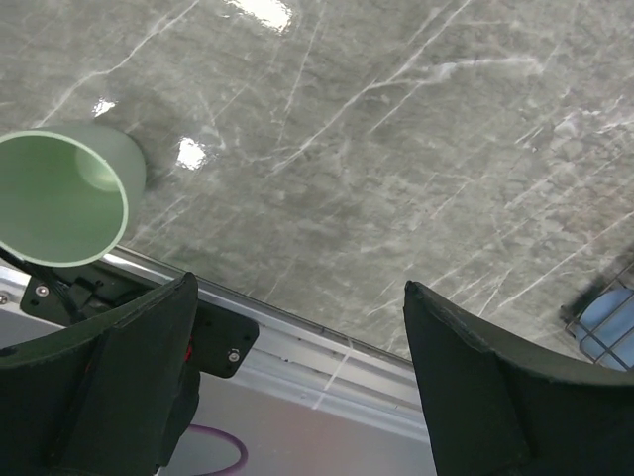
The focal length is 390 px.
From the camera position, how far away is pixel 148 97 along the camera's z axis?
29.2cm

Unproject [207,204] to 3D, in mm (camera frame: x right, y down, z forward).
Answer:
(-93, -31, 332)

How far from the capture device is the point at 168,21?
0.275 m

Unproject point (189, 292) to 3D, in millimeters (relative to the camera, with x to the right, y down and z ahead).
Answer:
(-46, 19, 141)

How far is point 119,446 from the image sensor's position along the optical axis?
9.2 cm

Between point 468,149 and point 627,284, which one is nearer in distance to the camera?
point 468,149

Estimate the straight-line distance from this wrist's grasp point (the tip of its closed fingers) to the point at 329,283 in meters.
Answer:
0.236

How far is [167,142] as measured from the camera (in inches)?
12.07

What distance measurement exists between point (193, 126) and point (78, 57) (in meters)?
0.089

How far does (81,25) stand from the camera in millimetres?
267

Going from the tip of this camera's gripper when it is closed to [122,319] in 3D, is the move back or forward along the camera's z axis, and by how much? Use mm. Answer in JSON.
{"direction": "back", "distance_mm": 52}

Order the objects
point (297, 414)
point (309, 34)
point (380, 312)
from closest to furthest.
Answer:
point (309, 34), point (380, 312), point (297, 414)

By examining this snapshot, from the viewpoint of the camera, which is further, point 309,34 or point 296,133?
point 296,133

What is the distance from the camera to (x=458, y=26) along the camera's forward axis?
30.9 centimetres

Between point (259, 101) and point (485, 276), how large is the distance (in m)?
0.292

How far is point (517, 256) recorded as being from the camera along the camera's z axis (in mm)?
410

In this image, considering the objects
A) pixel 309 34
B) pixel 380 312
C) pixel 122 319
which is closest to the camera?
pixel 122 319

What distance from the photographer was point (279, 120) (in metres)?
0.315

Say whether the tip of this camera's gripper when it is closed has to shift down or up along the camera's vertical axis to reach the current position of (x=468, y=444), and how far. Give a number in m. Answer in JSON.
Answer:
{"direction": "down", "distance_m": 0.028}

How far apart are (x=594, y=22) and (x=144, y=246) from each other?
1.418 ft

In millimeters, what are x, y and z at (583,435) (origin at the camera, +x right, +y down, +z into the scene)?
(37, 27, 53)

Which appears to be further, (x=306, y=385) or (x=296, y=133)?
(x=306, y=385)

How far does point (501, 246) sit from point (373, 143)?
0.597 feet

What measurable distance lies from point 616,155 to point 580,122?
2.40 inches

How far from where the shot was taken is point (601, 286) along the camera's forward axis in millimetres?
450

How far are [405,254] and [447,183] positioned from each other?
7.8 cm

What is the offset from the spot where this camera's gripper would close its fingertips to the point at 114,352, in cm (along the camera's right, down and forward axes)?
(-4.0, 0.8, -6.1)
